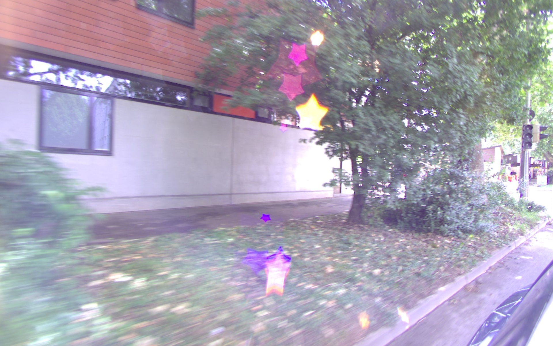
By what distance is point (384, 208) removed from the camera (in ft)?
22.0

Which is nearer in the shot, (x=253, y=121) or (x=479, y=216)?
(x=479, y=216)

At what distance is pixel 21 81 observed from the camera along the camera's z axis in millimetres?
6598

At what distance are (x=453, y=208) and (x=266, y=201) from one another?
653 centimetres

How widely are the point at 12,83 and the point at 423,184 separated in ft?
32.0

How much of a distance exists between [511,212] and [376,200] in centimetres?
383

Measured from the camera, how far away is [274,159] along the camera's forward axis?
11475 mm

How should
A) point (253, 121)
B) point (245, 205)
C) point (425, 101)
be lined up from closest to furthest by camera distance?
point (425, 101)
point (245, 205)
point (253, 121)

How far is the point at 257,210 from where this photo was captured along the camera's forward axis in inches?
366

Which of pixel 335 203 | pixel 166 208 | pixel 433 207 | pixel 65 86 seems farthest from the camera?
pixel 335 203

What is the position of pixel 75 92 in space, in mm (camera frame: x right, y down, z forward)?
(-5033, -1883, 7303)

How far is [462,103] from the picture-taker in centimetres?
482

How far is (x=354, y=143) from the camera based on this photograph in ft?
15.0

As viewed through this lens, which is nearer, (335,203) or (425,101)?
(425,101)

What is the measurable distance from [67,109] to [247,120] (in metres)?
5.46

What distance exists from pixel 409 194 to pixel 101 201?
767 cm

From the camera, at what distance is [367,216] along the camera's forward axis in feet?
26.3

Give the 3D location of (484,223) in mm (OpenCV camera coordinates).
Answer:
(4242, 1030, 5725)

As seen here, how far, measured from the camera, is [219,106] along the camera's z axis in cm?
561

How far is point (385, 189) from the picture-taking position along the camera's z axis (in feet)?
17.6

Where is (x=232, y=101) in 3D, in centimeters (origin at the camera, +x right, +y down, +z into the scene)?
(-75, -123, 539)

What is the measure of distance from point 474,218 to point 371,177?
295cm
